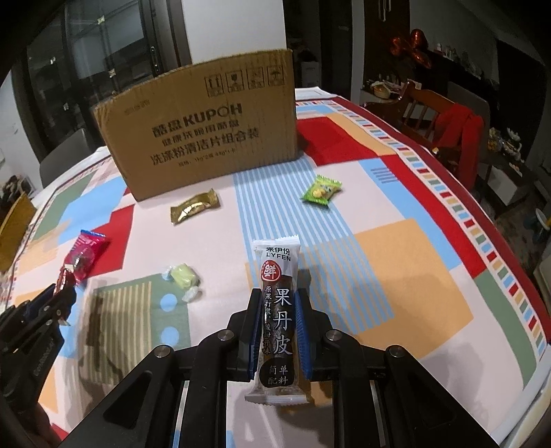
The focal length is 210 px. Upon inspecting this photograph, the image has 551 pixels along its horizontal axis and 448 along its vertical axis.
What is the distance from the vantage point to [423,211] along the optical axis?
0.207 metres

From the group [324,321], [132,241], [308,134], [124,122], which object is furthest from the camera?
[308,134]

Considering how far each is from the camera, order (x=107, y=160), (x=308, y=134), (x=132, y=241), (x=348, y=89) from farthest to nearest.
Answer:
(x=348, y=89)
(x=107, y=160)
(x=308, y=134)
(x=132, y=241)

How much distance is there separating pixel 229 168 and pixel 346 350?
24.6 centimetres

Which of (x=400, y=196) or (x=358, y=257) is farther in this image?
(x=400, y=196)

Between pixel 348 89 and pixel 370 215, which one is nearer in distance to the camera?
pixel 370 215

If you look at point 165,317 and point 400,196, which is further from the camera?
point 400,196

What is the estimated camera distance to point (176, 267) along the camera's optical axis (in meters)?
0.174

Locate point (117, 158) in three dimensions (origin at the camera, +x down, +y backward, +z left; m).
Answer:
(-0.097, -0.191, 0.197)

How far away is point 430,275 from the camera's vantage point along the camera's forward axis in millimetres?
159

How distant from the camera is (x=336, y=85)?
2.470m

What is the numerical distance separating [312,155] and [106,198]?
356 millimetres

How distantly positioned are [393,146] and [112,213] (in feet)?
1.516

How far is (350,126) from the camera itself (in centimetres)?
35.3

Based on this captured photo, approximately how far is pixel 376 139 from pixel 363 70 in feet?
7.727

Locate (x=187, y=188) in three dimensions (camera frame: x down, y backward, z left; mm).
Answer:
(-65, -256, 120)

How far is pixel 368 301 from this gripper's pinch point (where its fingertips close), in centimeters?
7.6

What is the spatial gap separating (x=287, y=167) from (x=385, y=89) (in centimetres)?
223.7

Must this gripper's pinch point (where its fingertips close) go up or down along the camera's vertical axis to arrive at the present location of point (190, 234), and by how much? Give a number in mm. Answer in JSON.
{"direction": "up", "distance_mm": 40}

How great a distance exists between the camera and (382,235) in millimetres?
191

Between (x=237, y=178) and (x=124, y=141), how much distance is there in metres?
0.154

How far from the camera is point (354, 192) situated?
0.231 metres

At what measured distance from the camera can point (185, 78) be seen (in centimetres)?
15.3

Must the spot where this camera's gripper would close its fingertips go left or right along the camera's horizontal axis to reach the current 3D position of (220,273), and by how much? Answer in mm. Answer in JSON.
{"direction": "left", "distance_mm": 52}

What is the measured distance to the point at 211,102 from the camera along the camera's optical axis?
18.3 centimetres

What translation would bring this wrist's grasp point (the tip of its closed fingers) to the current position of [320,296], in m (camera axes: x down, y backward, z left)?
(0.010, -0.031, -0.032)

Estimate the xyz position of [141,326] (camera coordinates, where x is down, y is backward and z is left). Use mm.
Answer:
(80, -148, 122)
